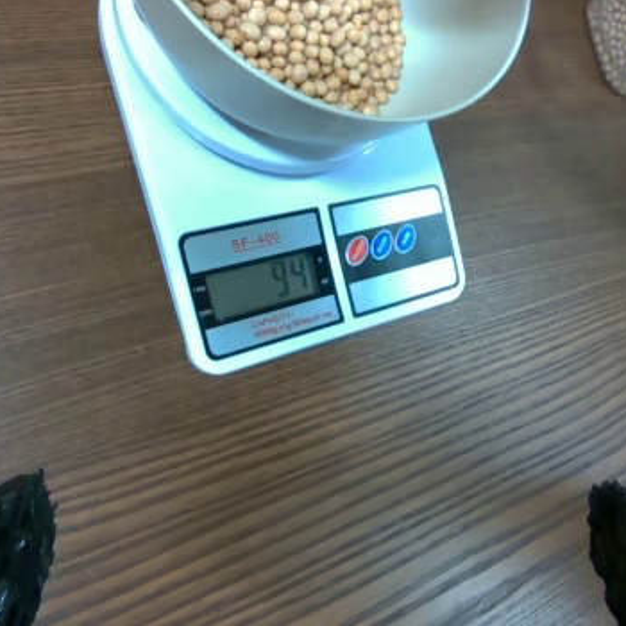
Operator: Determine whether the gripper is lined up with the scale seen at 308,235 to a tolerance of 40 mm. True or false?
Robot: True.
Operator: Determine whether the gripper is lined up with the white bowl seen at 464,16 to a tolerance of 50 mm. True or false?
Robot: False.
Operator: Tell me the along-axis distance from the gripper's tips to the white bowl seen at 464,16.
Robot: Close to 8.8 in.
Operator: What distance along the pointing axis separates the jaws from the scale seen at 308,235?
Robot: Close to 7.3 in.
